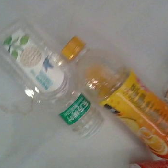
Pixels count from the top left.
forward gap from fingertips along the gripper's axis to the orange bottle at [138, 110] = 11.3 centimeters
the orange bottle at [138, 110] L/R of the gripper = right
